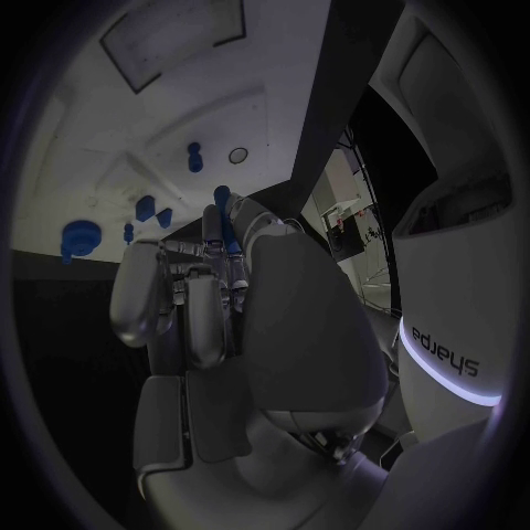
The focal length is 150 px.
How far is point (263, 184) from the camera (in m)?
0.24
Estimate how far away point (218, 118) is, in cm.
9.9
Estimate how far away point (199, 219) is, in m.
0.26
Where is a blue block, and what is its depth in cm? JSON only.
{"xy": [146, 204], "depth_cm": 13.6}
